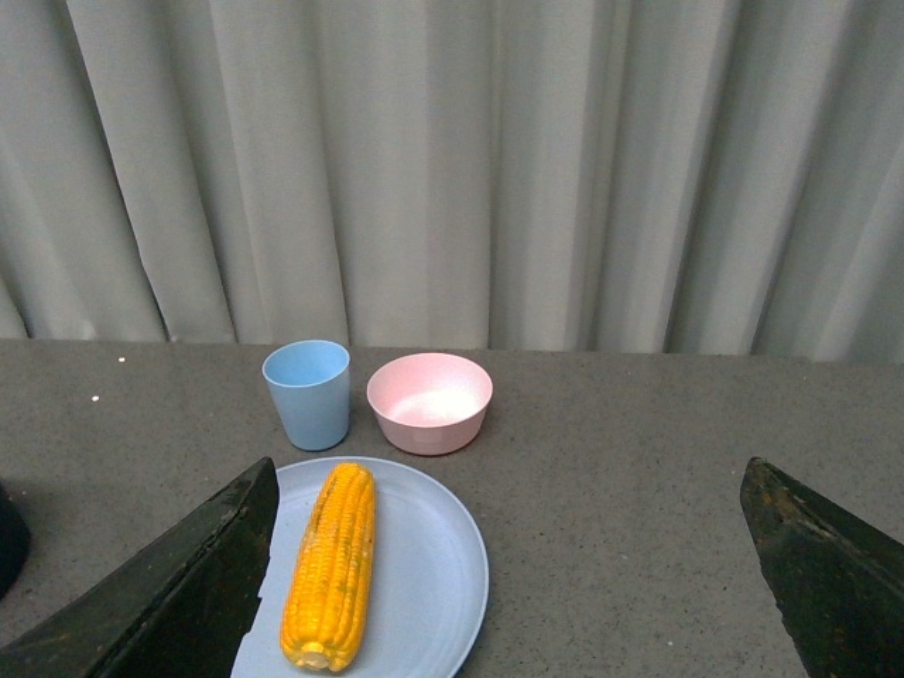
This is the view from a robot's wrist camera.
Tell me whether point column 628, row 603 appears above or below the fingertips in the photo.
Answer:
In the photo, point column 628, row 603 is below the fingertips.
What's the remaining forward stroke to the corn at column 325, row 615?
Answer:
Looks like 0.127 m.
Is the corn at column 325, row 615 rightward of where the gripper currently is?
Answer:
No.
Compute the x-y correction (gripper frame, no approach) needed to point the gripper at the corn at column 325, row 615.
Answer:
It's 0.082 m left and 0.229 m down in the gripper's frame.
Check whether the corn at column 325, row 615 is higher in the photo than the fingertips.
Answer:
No.
